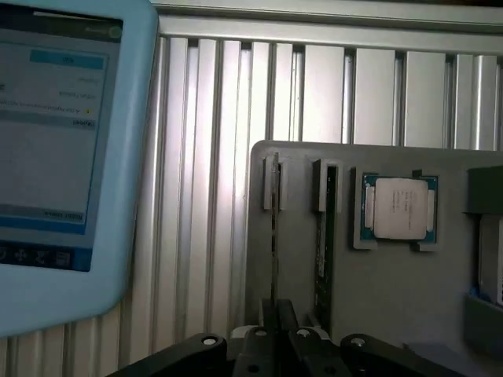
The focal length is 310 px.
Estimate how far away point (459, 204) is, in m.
0.227
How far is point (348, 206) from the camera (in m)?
0.224
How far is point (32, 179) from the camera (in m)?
0.196
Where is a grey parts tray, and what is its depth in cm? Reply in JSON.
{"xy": [398, 292], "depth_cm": 22.4}
